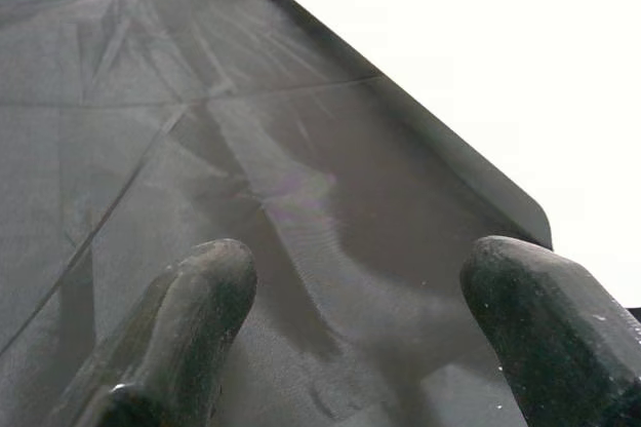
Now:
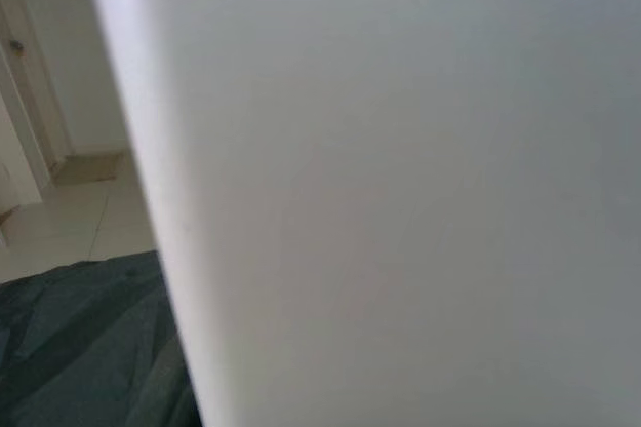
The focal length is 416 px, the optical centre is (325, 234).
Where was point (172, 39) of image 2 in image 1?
out of view
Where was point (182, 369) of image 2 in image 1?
on the gripper
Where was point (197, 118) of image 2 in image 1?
out of view
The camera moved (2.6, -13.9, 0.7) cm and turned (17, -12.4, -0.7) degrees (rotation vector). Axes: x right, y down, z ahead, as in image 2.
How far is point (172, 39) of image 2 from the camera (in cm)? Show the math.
Same point in image 1: out of view, so can't triangulate
Estimated depth ~ 4.4 cm
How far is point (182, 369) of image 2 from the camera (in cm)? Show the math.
Same point in image 1: it moves with the camera, so can't triangulate
Estimated depth ~ 6.9 cm
